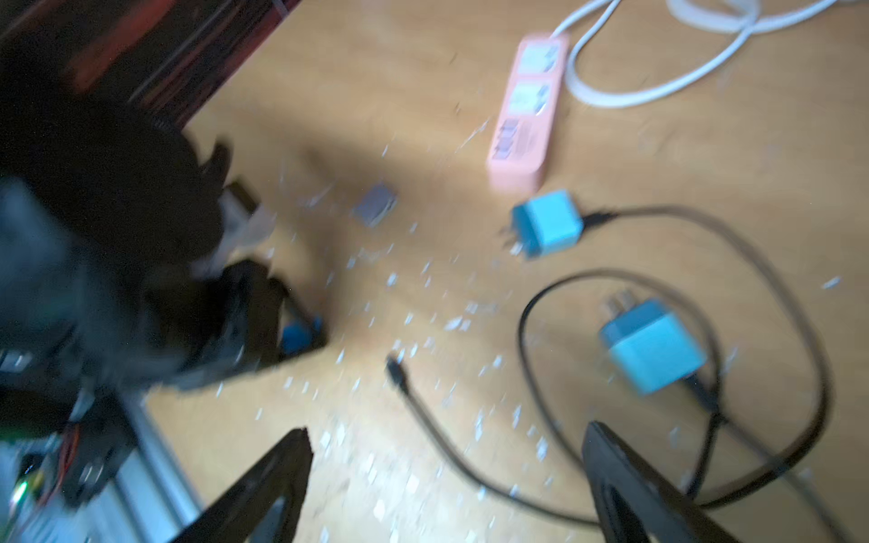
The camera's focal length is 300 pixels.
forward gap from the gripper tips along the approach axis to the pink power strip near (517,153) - 21.9 centimetres
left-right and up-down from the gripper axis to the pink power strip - right by 6.6 centimetres and up by 5.3 centimetres
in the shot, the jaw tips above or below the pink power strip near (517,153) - below
